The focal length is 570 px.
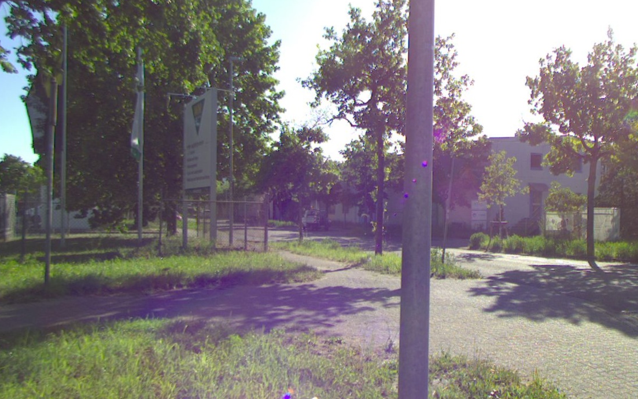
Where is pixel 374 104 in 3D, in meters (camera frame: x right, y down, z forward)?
(1.65, -2.66, 16.82)

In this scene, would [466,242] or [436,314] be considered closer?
[436,314]

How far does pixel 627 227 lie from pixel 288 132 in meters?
19.9

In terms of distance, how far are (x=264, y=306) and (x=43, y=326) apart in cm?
288

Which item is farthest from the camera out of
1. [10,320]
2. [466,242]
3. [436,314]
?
[466,242]

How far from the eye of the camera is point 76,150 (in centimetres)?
2189

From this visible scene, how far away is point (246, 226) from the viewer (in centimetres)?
1913

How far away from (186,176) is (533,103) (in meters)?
13.4

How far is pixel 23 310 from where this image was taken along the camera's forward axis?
7.55 metres

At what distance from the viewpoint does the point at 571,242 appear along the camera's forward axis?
22.4 metres

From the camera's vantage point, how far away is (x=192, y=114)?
1849 cm

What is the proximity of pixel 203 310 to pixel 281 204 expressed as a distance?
66.2 metres

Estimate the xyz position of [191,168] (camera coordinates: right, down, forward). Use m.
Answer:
(-3.89, -0.90, 18.45)

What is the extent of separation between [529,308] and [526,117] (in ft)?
48.4

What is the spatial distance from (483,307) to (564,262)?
10148 mm

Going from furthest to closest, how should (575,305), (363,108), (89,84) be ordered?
(89,84)
(363,108)
(575,305)

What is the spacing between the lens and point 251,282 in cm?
1044

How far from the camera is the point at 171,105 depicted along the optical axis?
2172cm

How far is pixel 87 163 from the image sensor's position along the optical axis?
818 inches

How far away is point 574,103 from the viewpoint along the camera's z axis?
798 inches

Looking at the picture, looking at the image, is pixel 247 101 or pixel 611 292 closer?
pixel 611 292

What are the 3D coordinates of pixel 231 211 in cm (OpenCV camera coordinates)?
(-316, 42, 2176)
